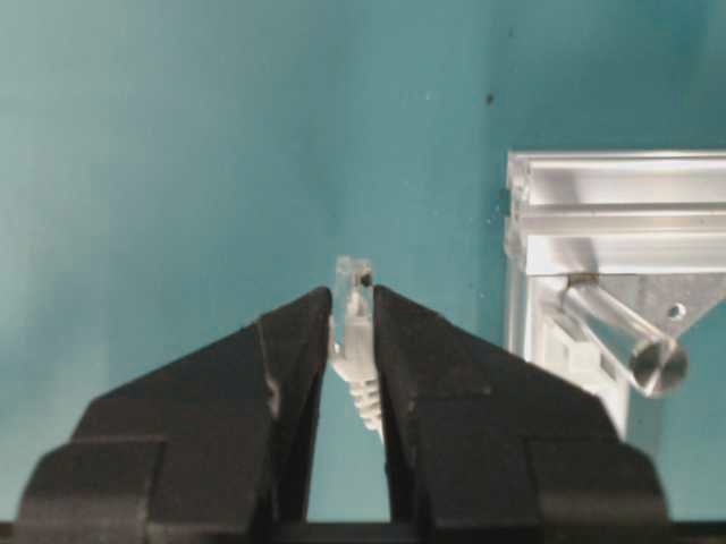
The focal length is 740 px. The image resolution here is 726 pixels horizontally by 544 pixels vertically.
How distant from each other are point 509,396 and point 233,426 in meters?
0.032

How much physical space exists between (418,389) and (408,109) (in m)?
0.146

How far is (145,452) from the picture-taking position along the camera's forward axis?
0.074 meters

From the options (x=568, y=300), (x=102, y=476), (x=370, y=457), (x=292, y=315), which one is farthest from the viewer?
(x=370, y=457)

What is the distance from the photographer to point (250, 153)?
0.735 feet

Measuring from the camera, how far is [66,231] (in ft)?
0.758

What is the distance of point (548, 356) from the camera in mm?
212

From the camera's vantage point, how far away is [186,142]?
223 mm

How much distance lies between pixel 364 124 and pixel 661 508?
169mm

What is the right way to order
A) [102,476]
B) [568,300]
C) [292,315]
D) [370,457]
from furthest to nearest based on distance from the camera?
[370,457]
[568,300]
[292,315]
[102,476]

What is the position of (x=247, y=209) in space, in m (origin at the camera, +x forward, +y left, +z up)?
(0.228, 0.034, 0.023)

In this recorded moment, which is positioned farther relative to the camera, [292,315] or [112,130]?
[112,130]

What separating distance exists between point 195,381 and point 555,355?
14.4cm

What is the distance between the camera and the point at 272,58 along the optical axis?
0.217 m

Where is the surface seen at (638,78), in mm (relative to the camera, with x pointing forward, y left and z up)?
(216, -82, 60)

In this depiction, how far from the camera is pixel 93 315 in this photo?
0.781ft

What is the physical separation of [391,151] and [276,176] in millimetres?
36

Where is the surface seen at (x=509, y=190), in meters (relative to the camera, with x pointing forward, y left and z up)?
(0.222, -0.046, 0.028)

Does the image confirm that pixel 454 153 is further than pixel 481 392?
Yes

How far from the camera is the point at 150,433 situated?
0.078 metres

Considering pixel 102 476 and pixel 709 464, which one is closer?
pixel 102 476

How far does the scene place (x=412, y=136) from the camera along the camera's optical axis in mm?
222
